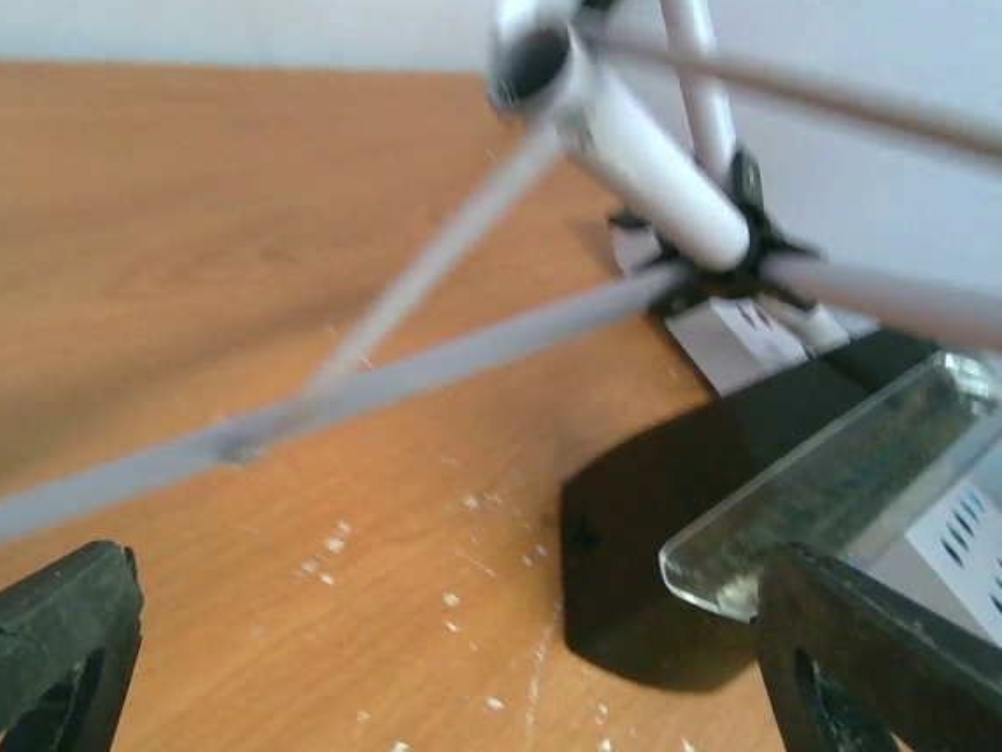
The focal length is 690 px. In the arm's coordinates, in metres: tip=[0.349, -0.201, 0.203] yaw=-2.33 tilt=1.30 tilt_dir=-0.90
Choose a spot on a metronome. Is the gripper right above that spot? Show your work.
Metronome: at (652, 579)
Going straight down, the gripper lands: below the image
Error right in the image ~ 0.165 m
Error up in the image ~ 0.102 m
Image right, in the arm's axes = (cos(yaw), sin(yaw)) = (cos(-2.33), sin(-2.33)) = (-0.688, -0.725)
Image up, in the arm's axes = (-sin(yaw), cos(yaw)) = (0.725, -0.688)
Move = error right * image right + error up * image up = 0.165 * (-0.688, -0.725) + 0.102 * (0.725, -0.688) = (-0.040, -0.190) m
New position = tip + move = (0.349, -0.201) + (-0.040, -0.190) = (0.309, -0.391) m
Distance to move = sqrt((-0.040)**2 + (-0.190)**2) = 0.194 m
Lined up (within 0.02 m)? 0.194 >= 0.02, so no
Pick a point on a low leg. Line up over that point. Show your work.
Low leg: at (407, 376)
Going straight down, the gripper lands: below the image
Error right in the image ~ 0.018 m
Error up in the image ~ 0.106 m
Image right, in the arm's axes = (cos(yaw), sin(yaw)) = (cos(-2.33), sin(-2.33)) = (-0.688, -0.725)
Image up, in the arm's axes = (-sin(yaw), cos(yaw)) = (0.725, -0.688)
Move = error right * image right + error up * image up = 0.018 * (-0.688, -0.725) + 0.106 * (0.725, -0.688) = (0.064, -0.086) m
New position = tip + move = (0.349, -0.201) + (0.064, -0.086) = (0.413, -0.287) m
Distance to move = sqrt(0.064**2 + (-0.086)**2) = 0.107 m
Already lined up (within 0.02 m)? 0.107 >= 0.02, so no
